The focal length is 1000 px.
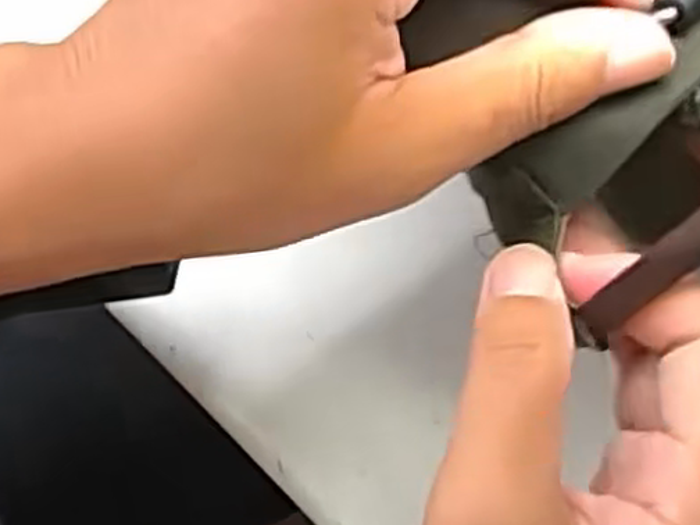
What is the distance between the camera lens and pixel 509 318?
219 mm

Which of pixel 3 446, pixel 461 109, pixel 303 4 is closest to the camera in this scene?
pixel 303 4

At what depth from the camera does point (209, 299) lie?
1.135ft

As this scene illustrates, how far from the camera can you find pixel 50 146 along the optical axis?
0.707 feet

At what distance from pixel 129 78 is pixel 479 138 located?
0.241 ft

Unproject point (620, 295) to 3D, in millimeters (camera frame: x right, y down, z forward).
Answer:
(61, 8, 225)

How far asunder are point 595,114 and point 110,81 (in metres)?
0.106

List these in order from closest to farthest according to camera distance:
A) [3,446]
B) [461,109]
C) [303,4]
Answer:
[303,4] < [461,109] < [3,446]

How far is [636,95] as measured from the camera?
0.749 feet

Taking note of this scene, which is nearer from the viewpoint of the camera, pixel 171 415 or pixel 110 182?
pixel 110 182

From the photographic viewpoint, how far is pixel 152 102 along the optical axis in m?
0.205

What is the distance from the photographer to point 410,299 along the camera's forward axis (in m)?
0.351

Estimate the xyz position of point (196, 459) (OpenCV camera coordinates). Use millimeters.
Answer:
(-79, 101, 506)

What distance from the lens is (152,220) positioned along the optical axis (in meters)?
0.214

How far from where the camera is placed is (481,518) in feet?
0.663

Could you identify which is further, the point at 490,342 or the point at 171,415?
the point at 171,415

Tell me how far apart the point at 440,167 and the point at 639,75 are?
1.84 inches

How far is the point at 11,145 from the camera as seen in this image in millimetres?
220

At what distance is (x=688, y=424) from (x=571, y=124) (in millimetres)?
71

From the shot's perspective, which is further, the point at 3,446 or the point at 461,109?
the point at 3,446

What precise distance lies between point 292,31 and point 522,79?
0.168ft

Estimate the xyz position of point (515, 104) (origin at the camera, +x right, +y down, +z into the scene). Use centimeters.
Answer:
(3.5, -3.3, 21.4)
